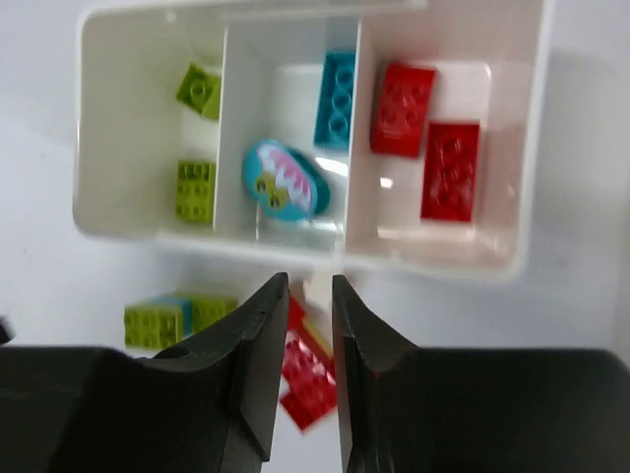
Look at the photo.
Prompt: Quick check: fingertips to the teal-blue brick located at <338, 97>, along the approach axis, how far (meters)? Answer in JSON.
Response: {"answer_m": 0.155}

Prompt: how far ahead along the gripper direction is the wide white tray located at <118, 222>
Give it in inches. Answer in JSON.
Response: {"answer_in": 3.8}

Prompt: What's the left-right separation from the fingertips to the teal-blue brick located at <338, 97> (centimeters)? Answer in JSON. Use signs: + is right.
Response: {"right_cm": 1.4}

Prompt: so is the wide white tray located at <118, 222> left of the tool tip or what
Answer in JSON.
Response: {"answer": true}

